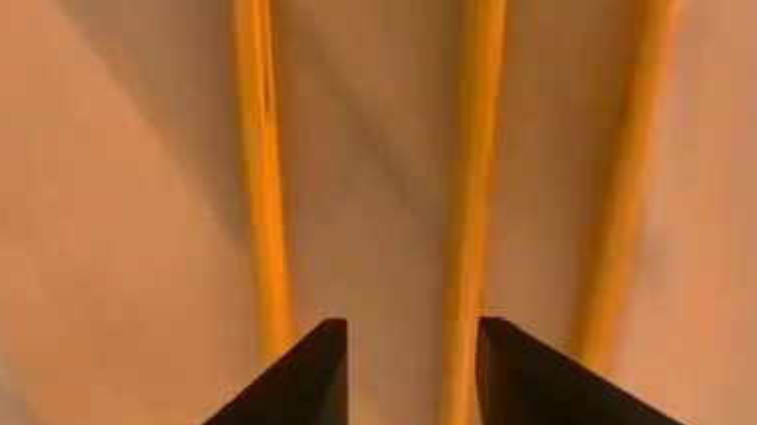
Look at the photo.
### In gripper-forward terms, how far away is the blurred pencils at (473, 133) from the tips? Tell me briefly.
Close to 33 millimetres.

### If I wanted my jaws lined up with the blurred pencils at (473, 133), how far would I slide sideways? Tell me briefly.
Should be 14 millimetres right.

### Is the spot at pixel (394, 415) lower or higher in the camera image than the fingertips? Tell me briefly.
In the camera image, the spot at pixel (394, 415) appears lower than the fingertips.

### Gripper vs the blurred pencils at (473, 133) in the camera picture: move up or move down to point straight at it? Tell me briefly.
I'd say up.

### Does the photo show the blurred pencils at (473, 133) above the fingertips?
Yes.

